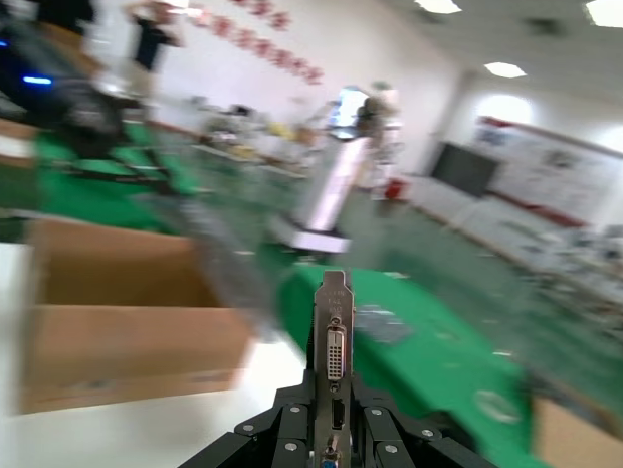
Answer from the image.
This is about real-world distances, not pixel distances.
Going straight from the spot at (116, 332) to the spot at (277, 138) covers 555 centimeters.
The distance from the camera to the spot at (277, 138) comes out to 583 centimeters.
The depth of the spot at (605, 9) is 420 centimeters.
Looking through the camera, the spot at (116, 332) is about 50 centimeters away.
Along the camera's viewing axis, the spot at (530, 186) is 620 centimeters out.
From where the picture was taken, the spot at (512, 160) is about 645 centimeters away.
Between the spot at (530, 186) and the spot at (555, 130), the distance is 98 centimeters.
